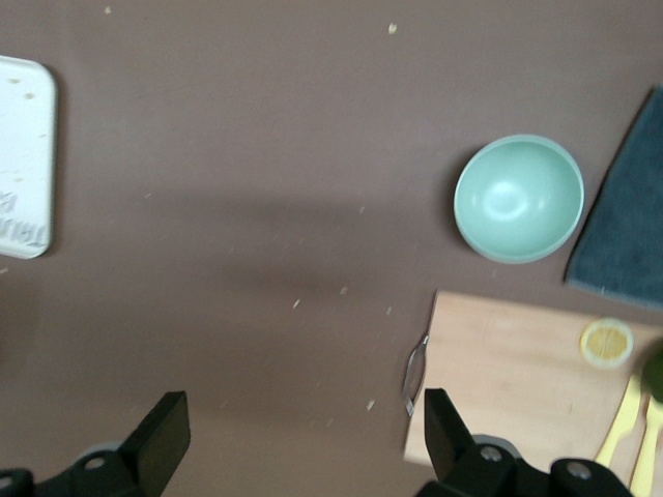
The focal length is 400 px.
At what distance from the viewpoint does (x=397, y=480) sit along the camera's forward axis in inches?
22.08

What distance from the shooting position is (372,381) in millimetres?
541

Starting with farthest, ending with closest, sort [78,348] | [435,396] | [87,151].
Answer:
[78,348], [87,151], [435,396]

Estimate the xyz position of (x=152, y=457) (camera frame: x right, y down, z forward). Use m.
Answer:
(-0.055, 0.062, 0.120)

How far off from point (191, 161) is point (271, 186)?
4.45 inches

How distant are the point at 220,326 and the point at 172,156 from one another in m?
0.237

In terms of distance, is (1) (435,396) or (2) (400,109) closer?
(1) (435,396)

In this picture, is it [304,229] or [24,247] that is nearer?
[304,229]

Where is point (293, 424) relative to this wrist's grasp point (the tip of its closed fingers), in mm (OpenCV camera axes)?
(-46, 188, 404)

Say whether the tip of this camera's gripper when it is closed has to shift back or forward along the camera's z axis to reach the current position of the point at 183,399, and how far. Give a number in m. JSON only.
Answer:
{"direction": "back", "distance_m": 0.018}

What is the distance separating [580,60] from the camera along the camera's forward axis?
1.453 feet

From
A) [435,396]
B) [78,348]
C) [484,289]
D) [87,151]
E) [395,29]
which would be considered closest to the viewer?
[435,396]

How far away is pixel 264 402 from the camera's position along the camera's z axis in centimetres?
56.8

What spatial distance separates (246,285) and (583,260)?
1.389 ft

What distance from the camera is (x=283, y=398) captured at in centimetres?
56.3

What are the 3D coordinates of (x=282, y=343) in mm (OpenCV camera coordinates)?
(-71, 128, 549)

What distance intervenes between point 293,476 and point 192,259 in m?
0.348

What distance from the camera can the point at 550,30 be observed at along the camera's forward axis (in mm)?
442

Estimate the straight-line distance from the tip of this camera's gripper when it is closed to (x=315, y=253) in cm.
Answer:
36.2

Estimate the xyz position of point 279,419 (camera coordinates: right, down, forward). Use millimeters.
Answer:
(-78, 242, 570)

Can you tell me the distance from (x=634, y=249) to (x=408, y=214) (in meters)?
0.266

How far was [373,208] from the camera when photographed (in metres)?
0.502

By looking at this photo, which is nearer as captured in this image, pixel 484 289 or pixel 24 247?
pixel 484 289

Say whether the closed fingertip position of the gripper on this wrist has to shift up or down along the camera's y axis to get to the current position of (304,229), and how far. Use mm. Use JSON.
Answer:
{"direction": "up", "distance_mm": 86}

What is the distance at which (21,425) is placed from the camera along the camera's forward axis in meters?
0.631

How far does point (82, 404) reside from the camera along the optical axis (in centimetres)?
61.0

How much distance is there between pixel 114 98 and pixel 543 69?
53.0 cm
